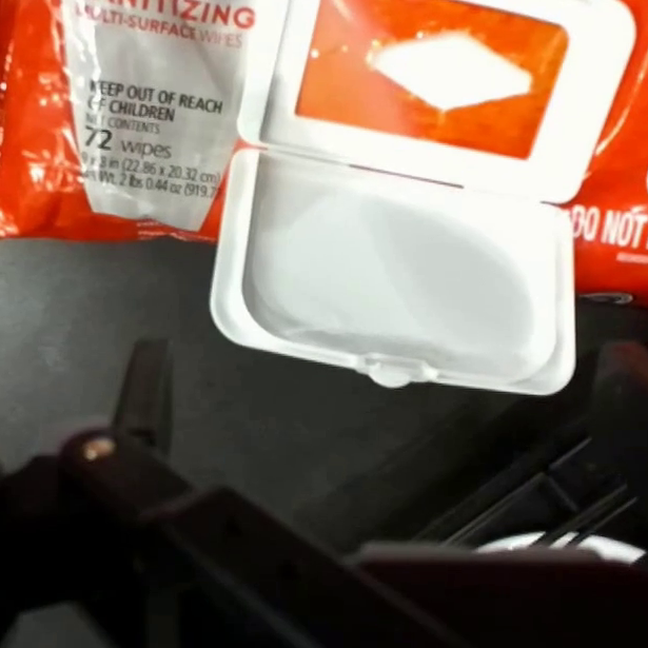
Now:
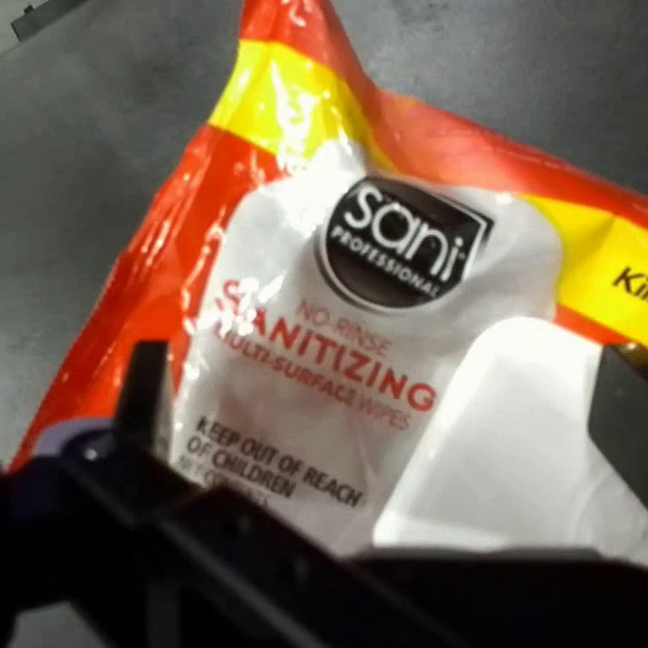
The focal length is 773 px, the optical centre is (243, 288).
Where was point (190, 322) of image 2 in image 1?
[57, 12]
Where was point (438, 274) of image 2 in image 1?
out of view
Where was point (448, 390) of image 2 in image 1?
[261, 7]
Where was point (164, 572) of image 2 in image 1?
on the gripper
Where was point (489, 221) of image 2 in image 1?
out of view
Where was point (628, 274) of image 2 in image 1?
out of view
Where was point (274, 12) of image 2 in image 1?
out of view
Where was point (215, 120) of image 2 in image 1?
out of view
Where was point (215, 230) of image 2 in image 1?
out of view
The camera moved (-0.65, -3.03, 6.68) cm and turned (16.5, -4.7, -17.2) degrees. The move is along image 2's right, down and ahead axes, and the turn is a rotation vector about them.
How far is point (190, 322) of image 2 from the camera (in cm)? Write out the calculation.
In image 1: (57, 12)
Lens distortion: small
Corrected for the turn = (57, 12) rotated by (-16.5, 4.7, 17.2) degrees = (183, 215)
Disparity in y = 215 - 322 = -107 px
Pixels from centre = 215 - 288 = -73 px
Depth = (focal length * move down - pixels from centre * move ahead) / disparity = (773 * (-3.03) - (-73) * 6.68) / (-107) = (-2342.19 - (-487.64)) / (-107) = -1854.55 / (-107) = 17.3 cm
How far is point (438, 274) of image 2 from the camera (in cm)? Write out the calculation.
In image 1: out of view, so can't triangulate
Depth ≈ 15.9 cm
